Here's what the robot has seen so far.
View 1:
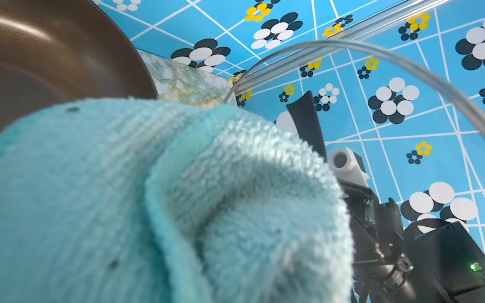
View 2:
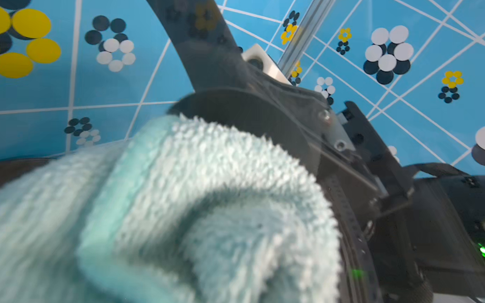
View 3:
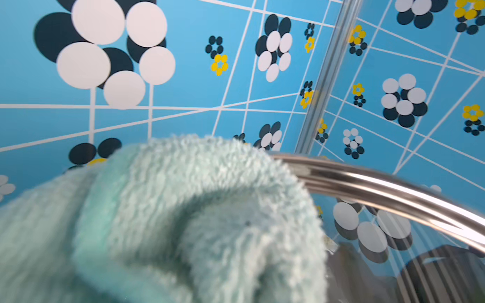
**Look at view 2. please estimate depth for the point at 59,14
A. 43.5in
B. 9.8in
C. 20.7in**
B

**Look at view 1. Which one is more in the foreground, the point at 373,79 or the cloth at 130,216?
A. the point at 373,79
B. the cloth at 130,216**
B

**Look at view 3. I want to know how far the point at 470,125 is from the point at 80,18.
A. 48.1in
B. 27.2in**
B

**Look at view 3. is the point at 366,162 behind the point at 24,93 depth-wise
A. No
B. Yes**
B

